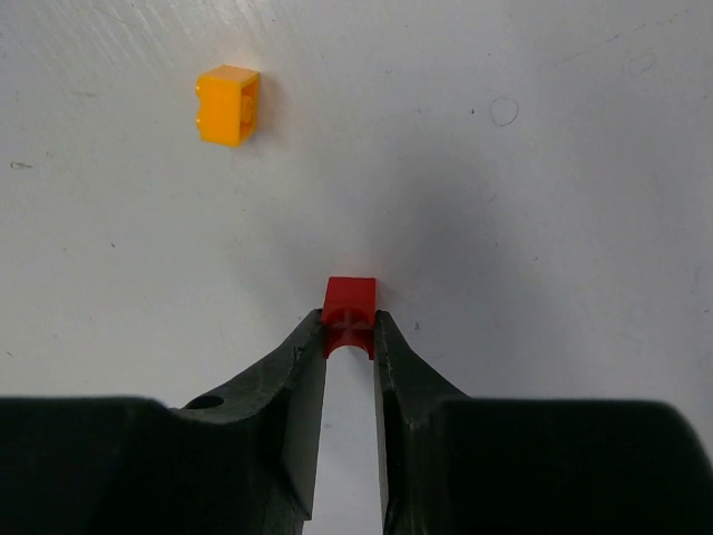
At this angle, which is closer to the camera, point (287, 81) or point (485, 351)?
point (287, 81)

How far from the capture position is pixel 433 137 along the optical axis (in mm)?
120

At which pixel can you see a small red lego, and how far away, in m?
(351, 304), 0.135 m

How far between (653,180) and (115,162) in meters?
0.16

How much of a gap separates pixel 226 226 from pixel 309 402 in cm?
6.3

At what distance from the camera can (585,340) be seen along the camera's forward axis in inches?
6.07

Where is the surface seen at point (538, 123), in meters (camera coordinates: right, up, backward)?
(0.046, 0.038, -0.116)

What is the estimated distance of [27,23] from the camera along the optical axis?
112mm

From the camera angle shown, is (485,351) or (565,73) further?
(485,351)

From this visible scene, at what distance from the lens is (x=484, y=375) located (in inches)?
6.57

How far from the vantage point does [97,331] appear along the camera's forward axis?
0.556ft

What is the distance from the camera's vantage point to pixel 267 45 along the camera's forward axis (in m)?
0.11

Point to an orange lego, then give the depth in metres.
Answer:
[228,106], 0.105 metres

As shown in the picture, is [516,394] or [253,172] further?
[516,394]

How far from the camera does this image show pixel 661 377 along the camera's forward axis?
16.1 cm

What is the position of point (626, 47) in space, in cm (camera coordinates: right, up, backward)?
(6.3, 5.3, -10.5)

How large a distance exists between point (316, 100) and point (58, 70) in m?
0.07

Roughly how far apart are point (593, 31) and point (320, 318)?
0.10 meters

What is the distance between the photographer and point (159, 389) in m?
0.19
